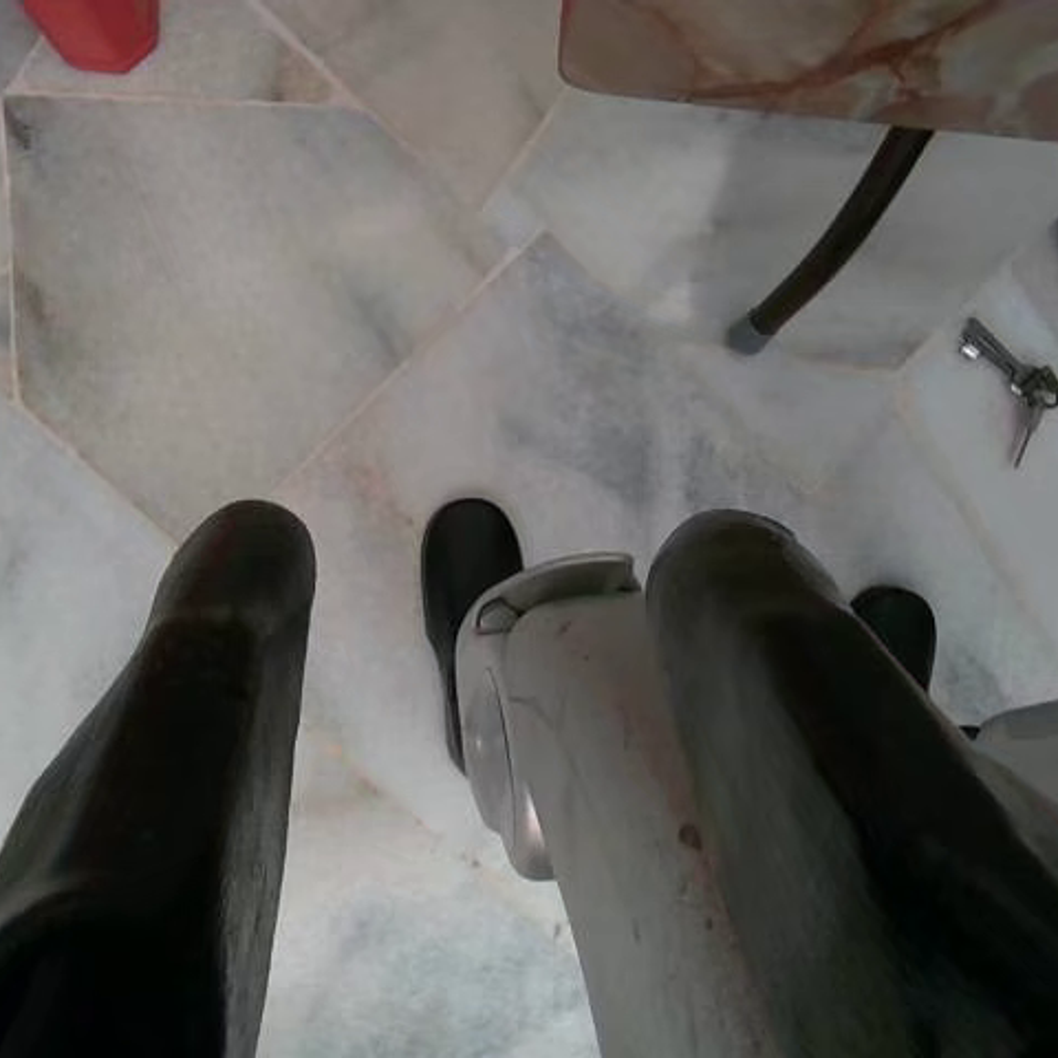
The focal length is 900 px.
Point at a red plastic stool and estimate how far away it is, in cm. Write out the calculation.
Location: (95, 34)
Opposite edges: (47, 36), (157, 36)
Size in the image = 157 - 47 = 110 px
Physical size: about 7.2 cm
Depth = focal length * physical size / size in the image = 900 * 7.2 / 110 = 58.9 cm
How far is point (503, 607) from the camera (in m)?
0.326
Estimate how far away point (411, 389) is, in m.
0.637
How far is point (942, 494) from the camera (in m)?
0.655
